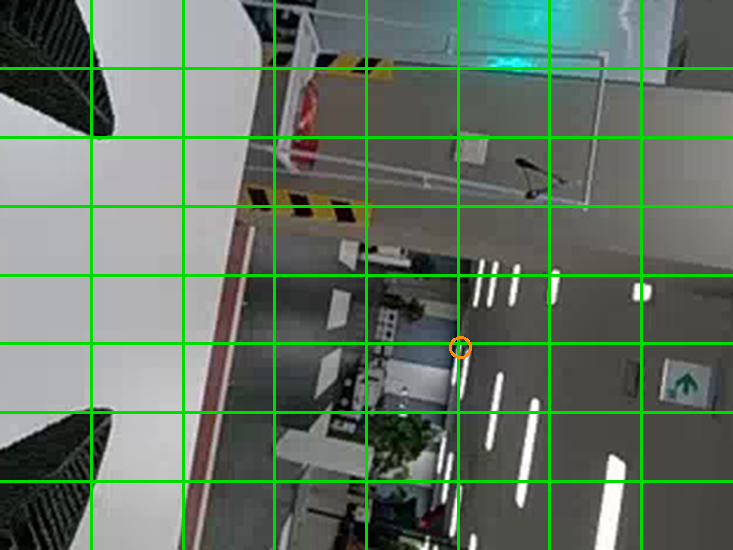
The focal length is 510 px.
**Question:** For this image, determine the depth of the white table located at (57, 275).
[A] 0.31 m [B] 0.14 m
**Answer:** [A]

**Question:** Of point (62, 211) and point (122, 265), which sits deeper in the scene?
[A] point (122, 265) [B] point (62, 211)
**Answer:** [A]

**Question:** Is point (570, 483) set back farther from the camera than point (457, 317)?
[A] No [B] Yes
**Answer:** [A]

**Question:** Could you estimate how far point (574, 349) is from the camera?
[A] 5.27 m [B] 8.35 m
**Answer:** [A]

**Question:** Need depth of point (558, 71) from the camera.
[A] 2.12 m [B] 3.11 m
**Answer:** [A]

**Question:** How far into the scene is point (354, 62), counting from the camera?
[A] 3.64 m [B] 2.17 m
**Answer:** [B]

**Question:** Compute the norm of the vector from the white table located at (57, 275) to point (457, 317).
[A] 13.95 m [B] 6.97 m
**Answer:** [A]

